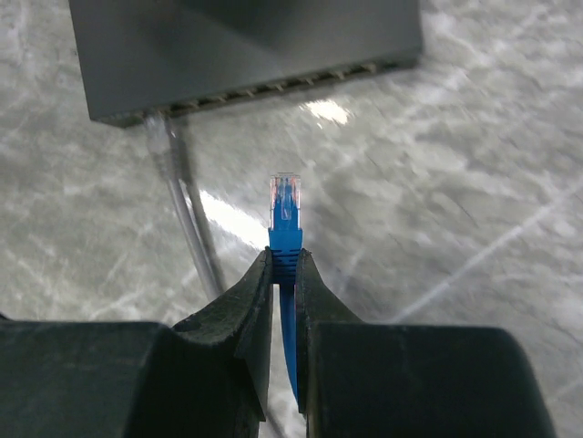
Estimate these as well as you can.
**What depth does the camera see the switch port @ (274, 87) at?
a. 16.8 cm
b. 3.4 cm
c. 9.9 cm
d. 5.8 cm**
a

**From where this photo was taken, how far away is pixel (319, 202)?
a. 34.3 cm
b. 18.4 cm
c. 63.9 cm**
b

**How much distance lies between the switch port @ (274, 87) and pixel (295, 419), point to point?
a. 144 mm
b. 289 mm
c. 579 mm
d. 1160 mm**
a

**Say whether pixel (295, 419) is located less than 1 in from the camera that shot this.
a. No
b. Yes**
a

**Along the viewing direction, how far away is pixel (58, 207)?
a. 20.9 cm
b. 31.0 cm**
a

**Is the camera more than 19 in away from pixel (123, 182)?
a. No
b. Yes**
a

